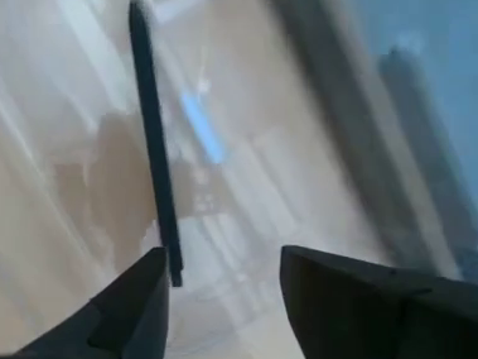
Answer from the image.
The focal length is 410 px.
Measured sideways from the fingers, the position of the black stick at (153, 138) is 0.030 metres to the left.
